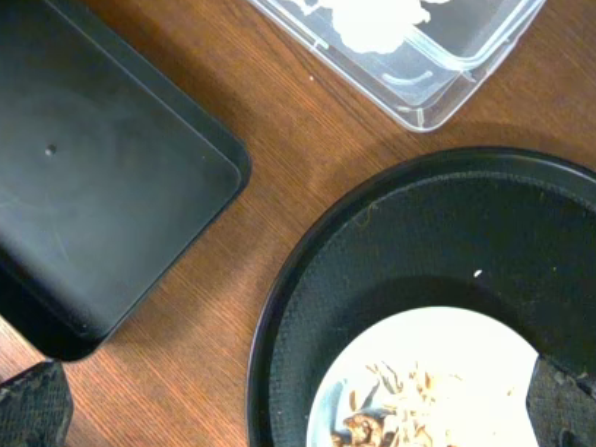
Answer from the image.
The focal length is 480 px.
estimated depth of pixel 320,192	36.3 cm
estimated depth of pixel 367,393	33.7 cm
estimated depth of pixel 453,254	36.0 cm
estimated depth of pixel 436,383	34.1 cm
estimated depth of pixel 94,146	35.4 cm
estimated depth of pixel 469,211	36.4 cm
